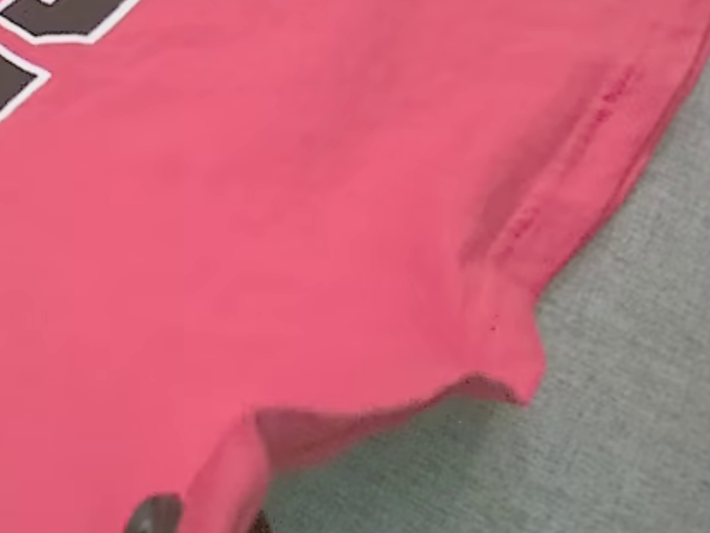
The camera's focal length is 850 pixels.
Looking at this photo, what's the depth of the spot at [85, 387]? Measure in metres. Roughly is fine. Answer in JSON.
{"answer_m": 0.17}

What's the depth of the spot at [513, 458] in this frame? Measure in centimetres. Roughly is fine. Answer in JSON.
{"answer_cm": 19}

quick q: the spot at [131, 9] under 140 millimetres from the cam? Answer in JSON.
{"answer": false}

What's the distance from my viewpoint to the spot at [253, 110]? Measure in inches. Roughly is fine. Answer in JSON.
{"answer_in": 9}

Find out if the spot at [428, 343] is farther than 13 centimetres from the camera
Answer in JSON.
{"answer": true}

